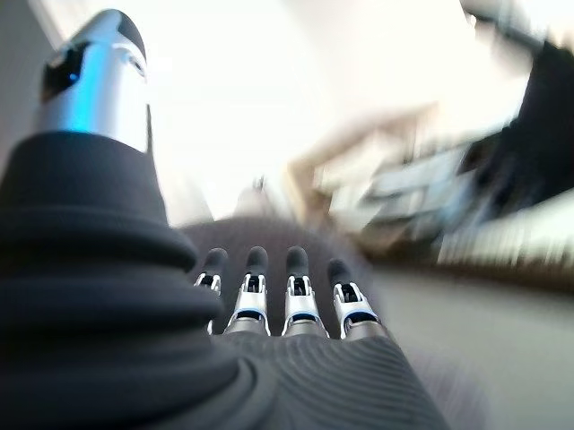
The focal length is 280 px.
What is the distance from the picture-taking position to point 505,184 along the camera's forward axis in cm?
16.8

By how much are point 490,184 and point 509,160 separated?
0.017 metres

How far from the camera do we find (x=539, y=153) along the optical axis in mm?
157

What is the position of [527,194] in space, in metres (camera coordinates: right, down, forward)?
(0.150, 0.000, 0.162)

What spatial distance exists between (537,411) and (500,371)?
162mm

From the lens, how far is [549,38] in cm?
14.5

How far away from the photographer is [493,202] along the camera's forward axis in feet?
0.561

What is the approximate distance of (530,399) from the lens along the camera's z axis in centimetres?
78.6

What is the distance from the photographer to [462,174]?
0.181 meters

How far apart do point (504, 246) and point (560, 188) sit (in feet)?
3.933

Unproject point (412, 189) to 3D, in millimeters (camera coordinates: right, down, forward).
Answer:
(103, -4, 197)

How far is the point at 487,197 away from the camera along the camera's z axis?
173 millimetres

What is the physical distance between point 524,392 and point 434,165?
107.4cm

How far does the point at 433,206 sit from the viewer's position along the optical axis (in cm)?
18.8

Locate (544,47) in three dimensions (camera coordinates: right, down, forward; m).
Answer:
(0.145, -0.076, 0.146)

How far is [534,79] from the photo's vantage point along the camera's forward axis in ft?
0.491
